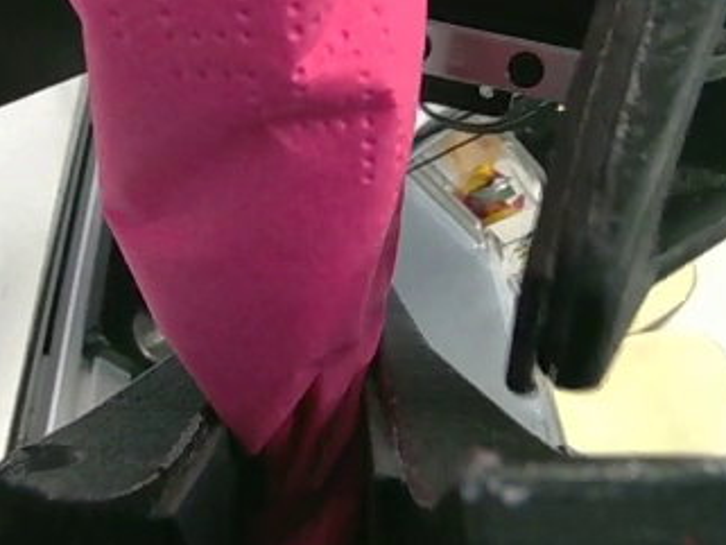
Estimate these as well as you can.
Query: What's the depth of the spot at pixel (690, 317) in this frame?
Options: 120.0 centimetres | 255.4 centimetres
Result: 255.4 centimetres
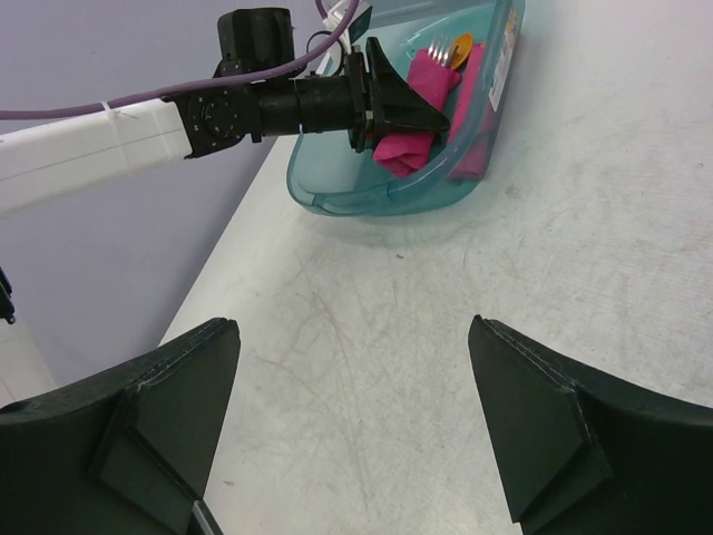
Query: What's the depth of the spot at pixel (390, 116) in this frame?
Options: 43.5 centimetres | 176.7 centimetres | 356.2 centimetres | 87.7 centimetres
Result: 43.5 centimetres
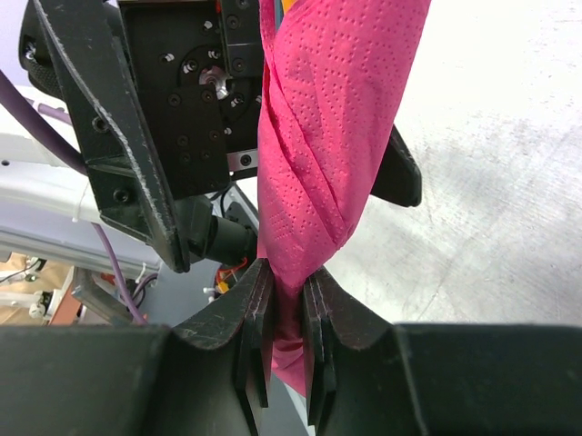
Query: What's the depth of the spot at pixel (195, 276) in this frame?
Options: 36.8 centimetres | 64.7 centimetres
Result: 64.7 centimetres
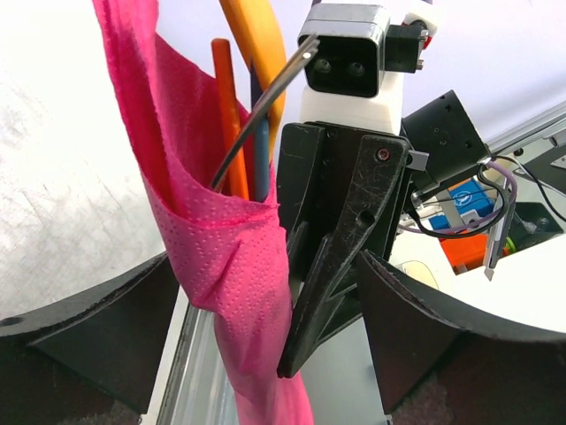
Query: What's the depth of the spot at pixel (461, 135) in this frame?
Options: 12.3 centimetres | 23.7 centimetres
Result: 23.7 centimetres
